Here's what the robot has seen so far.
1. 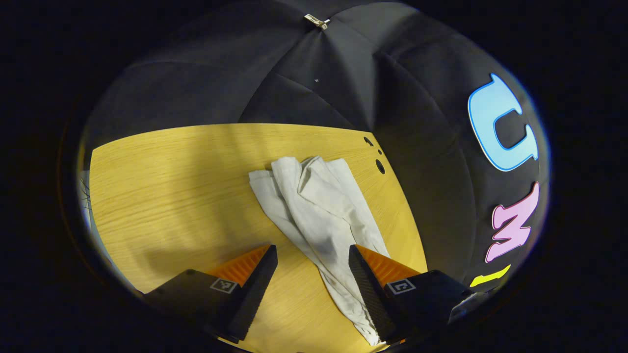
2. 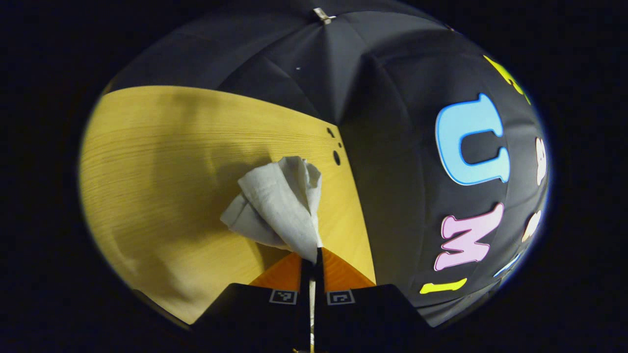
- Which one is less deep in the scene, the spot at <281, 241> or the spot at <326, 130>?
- That would be the spot at <281, 241>.
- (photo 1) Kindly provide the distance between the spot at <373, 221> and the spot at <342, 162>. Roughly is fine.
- approx 16 cm
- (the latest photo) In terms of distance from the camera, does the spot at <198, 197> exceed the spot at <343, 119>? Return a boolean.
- False
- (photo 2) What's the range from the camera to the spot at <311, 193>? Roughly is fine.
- That's 16 cm.
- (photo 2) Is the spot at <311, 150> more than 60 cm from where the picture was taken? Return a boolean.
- False
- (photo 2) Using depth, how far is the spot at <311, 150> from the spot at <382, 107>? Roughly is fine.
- Roughly 37 cm in a straight line.
